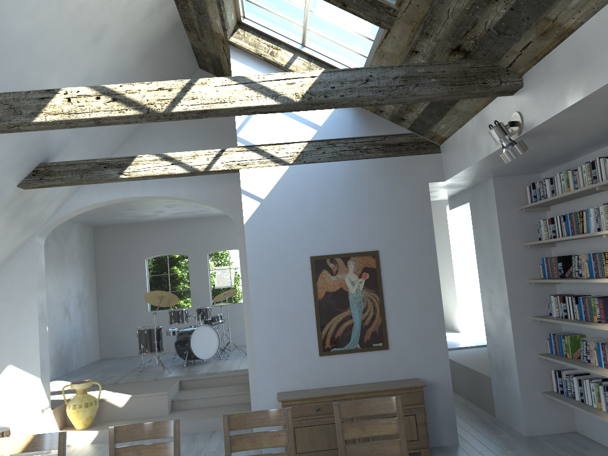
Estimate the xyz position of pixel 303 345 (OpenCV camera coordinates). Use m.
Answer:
(-0.01, 1.23, 5.51)

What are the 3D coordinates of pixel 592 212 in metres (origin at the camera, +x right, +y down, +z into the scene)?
(2.53, -0.13, 4.62)

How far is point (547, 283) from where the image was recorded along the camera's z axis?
5.59 meters

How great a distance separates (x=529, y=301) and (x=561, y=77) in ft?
9.90

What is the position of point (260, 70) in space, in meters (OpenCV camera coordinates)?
(-0.48, -1.73, 5.79)

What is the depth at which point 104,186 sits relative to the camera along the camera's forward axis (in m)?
6.85

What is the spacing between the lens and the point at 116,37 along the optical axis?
5035 mm

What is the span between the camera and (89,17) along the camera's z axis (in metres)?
4.51

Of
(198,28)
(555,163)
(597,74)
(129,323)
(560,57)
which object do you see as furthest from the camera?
(129,323)

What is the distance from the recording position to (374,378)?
5508 mm

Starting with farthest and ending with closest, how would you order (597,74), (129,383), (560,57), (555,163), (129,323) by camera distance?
1. (129,323)
2. (129,383)
3. (555,163)
4. (560,57)
5. (597,74)

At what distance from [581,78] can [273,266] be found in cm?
340

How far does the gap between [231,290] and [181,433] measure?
355 cm

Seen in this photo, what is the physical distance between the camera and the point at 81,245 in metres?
11.1

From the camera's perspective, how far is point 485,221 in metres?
6.07

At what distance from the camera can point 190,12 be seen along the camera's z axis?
215 inches

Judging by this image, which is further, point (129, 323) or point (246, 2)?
point (129, 323)

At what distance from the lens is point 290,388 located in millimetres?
5457

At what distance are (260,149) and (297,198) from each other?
67cm

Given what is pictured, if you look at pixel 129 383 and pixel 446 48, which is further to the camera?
pixel 129 383

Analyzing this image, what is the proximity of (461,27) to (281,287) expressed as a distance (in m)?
3.08

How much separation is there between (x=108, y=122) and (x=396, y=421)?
2901mm

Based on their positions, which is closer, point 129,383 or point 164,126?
point 164,126
